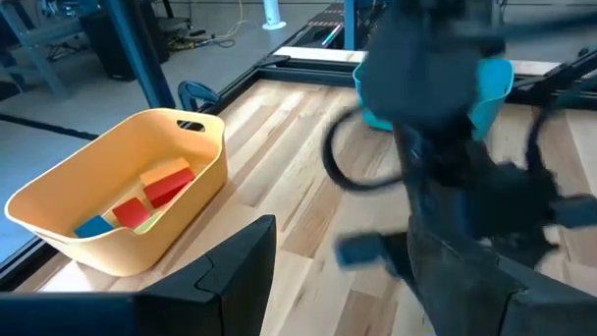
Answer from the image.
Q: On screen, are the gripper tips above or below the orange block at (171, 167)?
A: below
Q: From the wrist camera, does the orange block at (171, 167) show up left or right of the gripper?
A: left
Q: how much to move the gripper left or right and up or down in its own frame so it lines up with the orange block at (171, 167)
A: left 206 millimetres / down 80 millimetres
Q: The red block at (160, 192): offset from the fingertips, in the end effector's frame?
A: left 203 millimetres / down 97 millimetres / forward 263 millimetres
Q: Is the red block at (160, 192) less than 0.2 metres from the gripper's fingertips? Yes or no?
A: no
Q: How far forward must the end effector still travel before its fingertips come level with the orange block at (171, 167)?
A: 307 millimetres
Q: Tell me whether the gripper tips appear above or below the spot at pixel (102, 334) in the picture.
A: above
